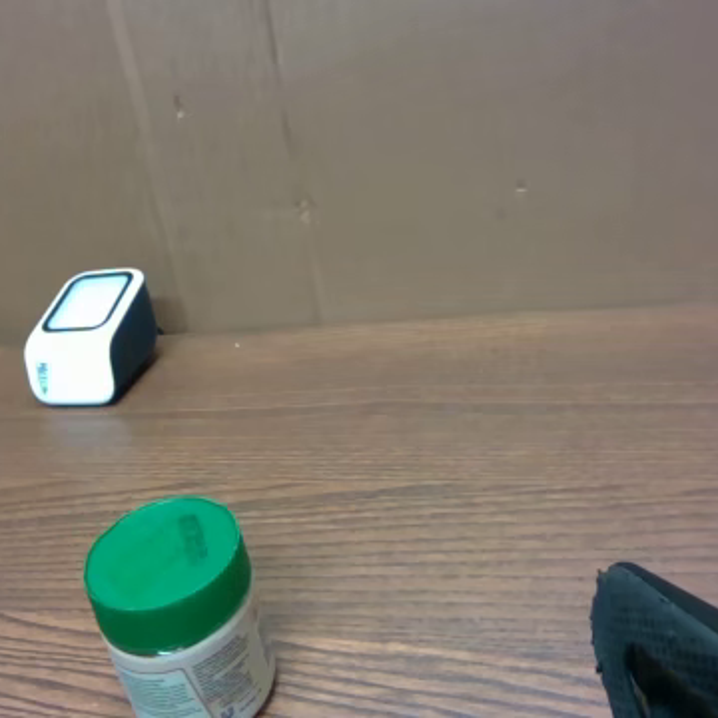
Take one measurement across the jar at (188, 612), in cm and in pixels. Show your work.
Real size ≈ 6.1 cm
Edges: (101, 634), (254, 596)
Apparent size = √((254 - 101)² + (634 - 596)²) = 158 px
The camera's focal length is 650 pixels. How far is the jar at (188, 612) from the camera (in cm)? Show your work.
Distance = focal length · real size / apparent size = 650 · 6.1 / 158 = 25.1 cm
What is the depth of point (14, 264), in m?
0.729
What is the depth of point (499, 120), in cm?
53.7
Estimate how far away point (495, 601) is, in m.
0.315
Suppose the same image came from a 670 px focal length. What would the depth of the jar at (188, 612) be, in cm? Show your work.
Distance = focal length · real size / apparent size = 670 · 6.1 / 158 = 25.9 cm
